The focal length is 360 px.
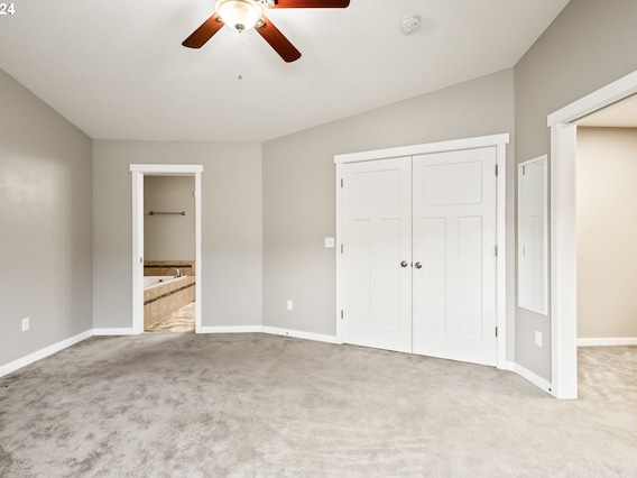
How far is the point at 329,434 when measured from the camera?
6.84 feet

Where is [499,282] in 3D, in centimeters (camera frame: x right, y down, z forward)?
(160, 38, 317)

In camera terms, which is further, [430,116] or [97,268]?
[97,268]

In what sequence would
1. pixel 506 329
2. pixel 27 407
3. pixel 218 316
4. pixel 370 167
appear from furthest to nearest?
pixel 218 316, pixel 370 167, pixel 506 329, pixel 27 407

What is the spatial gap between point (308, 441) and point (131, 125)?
148 inches

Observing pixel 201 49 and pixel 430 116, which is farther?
pixel 430 116

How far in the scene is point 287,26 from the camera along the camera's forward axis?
8.19 feet

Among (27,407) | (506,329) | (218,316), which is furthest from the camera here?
(218,316)

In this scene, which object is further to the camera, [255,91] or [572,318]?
[255,91]

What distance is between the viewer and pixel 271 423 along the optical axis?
2.22m

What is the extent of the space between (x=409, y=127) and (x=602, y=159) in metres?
2.27

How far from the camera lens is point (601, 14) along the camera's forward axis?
222cm

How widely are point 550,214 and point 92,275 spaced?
191 inches

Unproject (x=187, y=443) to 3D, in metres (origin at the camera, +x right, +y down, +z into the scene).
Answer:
(-0.73, 1.14, 2.01)

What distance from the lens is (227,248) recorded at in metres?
4.55

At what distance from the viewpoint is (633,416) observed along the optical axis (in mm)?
2277

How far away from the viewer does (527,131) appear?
2.94m

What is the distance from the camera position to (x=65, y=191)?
3943 millimetres

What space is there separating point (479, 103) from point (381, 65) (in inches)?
38.9

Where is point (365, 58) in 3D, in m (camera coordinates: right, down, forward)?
(0.38, -1.46, 2.92)

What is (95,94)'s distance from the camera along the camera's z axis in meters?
3.44

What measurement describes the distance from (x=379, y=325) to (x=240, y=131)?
2.73m

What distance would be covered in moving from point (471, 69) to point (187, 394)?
138 inches
